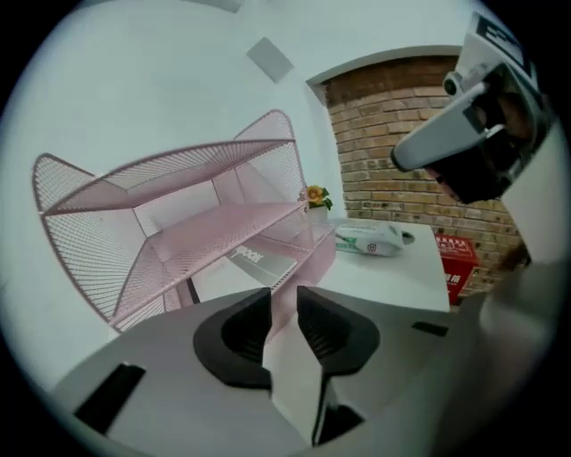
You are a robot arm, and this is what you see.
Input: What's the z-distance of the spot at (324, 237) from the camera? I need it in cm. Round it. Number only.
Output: 23
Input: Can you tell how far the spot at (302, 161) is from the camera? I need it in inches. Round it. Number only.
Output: 26
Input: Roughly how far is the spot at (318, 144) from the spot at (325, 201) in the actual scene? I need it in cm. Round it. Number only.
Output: 36
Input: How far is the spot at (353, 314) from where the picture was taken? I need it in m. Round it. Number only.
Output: 0.06
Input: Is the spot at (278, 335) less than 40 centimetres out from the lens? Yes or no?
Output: Yes.
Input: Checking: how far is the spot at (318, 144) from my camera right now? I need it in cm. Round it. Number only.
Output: 58
